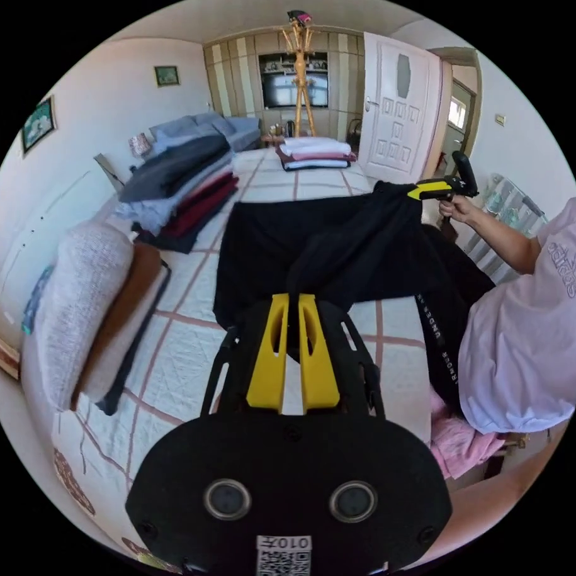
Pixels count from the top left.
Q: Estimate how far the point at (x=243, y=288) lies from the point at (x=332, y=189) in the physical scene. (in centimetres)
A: Around 49 cm.
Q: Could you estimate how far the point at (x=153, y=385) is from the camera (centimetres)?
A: Around 24 cm.
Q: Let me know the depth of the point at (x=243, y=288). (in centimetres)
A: About 34 cm.
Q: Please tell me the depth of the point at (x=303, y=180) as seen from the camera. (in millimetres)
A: About 624 mm from the camera.
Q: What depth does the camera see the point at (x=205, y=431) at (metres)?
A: About 0.04 m from the camera.
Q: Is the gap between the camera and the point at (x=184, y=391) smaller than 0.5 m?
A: Yes
